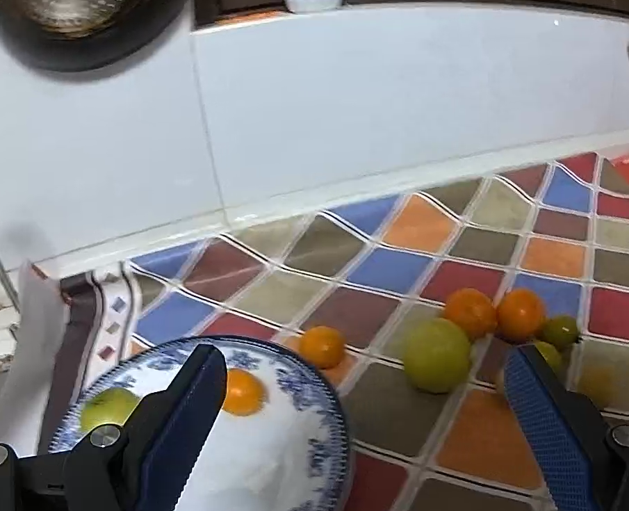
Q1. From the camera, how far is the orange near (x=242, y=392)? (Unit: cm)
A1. Roughly 27.7 centimetres from the viewpoint.

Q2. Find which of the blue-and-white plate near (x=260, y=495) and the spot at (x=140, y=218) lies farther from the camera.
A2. Looks like the spot at (x=140, y=218).

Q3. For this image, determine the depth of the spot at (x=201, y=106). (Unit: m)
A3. 0.394 metres or so.

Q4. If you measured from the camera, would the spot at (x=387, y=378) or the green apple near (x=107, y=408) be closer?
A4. The green apple near (x=107, y=408), I think.

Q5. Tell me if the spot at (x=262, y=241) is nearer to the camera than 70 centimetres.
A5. yes

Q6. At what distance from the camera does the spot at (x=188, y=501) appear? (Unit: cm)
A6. Depth: 22.5 centimetres.

